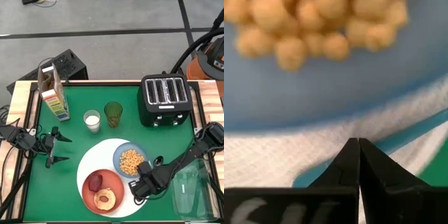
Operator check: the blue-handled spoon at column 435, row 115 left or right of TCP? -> right
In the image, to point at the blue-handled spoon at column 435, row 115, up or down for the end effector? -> up
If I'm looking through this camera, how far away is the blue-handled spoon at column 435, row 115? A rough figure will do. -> 10 cm
